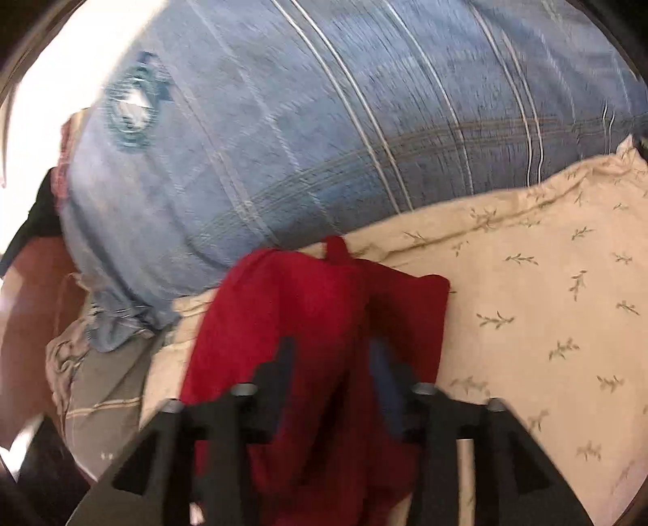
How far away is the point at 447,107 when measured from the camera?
0.572ft

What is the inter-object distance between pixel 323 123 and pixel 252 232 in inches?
6.38

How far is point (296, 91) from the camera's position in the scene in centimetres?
19.6

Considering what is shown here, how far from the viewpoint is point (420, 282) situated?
16.8 cm

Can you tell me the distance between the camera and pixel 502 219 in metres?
0.17

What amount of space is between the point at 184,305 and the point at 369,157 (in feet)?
1.24

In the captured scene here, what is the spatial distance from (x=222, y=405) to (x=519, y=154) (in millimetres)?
314

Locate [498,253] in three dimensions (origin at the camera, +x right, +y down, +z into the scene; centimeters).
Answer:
(12.6, -1.6, 15.3)

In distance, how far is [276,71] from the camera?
18.5cm

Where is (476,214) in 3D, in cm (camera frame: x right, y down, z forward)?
(13.1, -5.4, 18.7)

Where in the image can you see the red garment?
[284, 316]

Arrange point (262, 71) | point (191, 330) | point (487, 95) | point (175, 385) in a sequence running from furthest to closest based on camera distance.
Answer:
point (191, 330), point (175, 385), point (262, 71), point (487, 95)

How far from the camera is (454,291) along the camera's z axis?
15.9cm

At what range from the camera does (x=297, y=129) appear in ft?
0.72

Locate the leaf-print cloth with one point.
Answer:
(547,304)

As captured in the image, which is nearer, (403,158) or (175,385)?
(403,158)

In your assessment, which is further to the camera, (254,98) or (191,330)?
(191,330)

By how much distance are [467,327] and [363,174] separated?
17.9 cm

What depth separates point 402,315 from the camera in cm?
15.8
